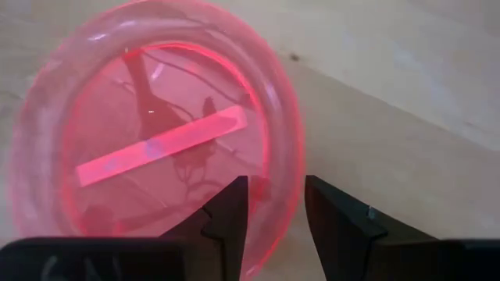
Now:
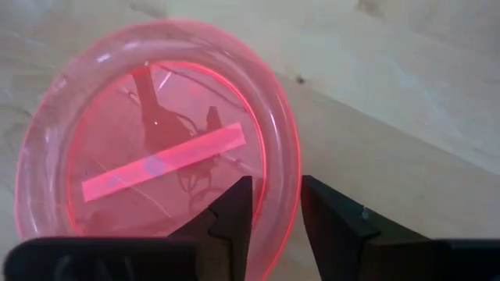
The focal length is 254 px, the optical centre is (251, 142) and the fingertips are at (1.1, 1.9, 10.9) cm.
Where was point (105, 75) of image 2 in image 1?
[98, 56]
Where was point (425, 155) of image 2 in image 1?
[423, 133]
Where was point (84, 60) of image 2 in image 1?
[76, 39]
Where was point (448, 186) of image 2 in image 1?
[445, 165]
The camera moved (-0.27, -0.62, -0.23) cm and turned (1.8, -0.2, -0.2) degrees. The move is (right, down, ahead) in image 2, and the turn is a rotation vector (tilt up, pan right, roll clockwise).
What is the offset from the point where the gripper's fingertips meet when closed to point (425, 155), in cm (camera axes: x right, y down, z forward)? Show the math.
In image 1: (423, 133)
Lens distortion: small, but there's too little parallax to triangulate reliably
Depth ≈ 11.1 cm
Right of the camera = (x − centre x) × depth ÷ focal length = (425 − 251) × 11.1 ÷ 254 = 7.6 cm
Down from the camera = (y − centre y) × depth ÷ focal length = (155 − 142) × 11.1 ÷ 254 = 0.6 cm
From the fingertips = (right, down, depth) − fingertips = (7.6, 0.6, 11.1) − (1.1, 1.9, 10.9) = (6.5, -1.3, 0.2) cm
Between the fingers? no
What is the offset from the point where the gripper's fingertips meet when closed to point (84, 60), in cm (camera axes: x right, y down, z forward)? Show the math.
In image 1: (76, 39)
Lens distortion: small
Corrected for the turn = (76, 39) rotated by (-1.8, 0.2, 0.2) degrees = (80, 48)
Parallax in y = 48 − 60 = -12 px
Pixels from centre = 48 − 142 = -94 px
Depth = (focal length × move down − pixels from centre × move ahead) ÷ parallax = (254 × (-0.62) − (-94) × (-0.23)) ÷ (-12) = (-157.48 − 21.62) ÷ (-12) = -179.1 ÷ (-12) = 14.9 cm
Right of the camera = (x − centre x) × depth ÷ focal length = (84 − 251) × 14.9 ÷ 254 = -9.8 cm
Down from the camera = (y − centre y) × depth ÷ focal length = (60 − 142) × 14.9 ÷ 254 = -4.8 cm
From the fingertips = (right, down, depth) − fingertips = (-9.8, -4.8, 14.9) − (1.1, 1.9, 10.9) = (-10.9, -6.7, 4.0) cm
Between the fingers? no
